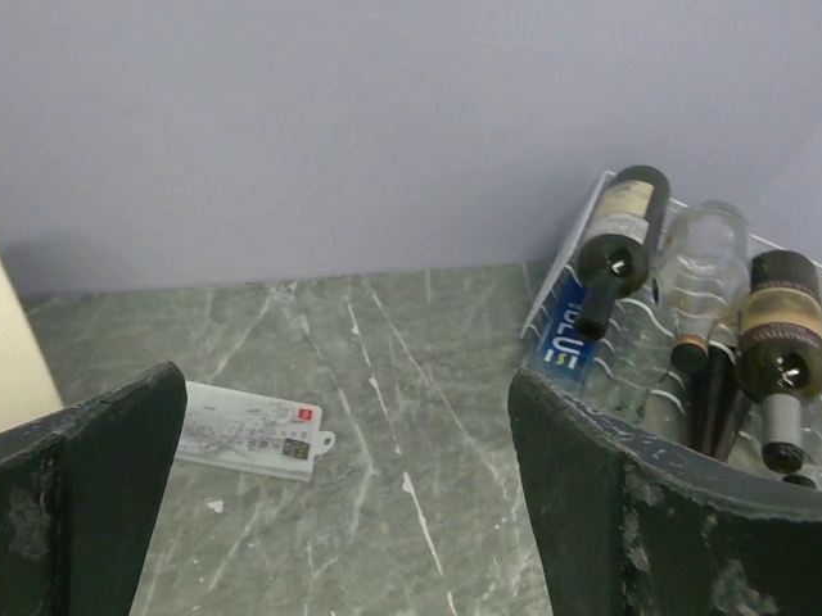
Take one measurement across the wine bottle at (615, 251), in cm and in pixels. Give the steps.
Actual size ≈ 6.8 cm
Edges: (582, 242), (650, 261)
Size in pixels = √((650 − 582)² + (261 − 242)²) = 71 px
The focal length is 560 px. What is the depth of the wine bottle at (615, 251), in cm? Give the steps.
Distance from the camera = focal length × actual size ÷ size in pixels = 560 × 6.8 ÷ 71 = 53.6 cm
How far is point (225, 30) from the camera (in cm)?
46.4
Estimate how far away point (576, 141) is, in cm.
65.7
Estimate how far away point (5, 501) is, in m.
0.076
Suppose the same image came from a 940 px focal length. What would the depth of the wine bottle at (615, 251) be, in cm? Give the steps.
Distance from the camera = focal length × actual size ÷ size in pixels = 940 × 6.8 ÷ 71 = 90.0 cm
